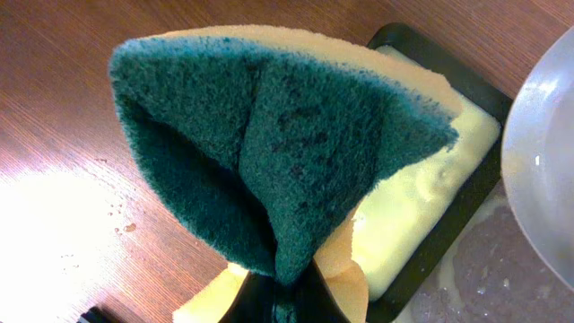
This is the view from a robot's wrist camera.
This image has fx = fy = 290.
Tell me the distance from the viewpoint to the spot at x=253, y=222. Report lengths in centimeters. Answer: Around 7.7 centimeters.
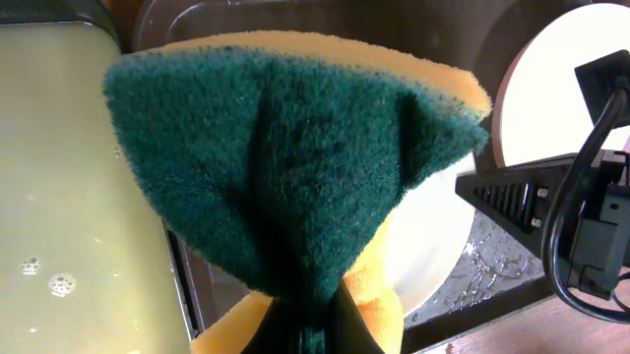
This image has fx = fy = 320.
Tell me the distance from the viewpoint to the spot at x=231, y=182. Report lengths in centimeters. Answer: Around 6.9 centimeters.
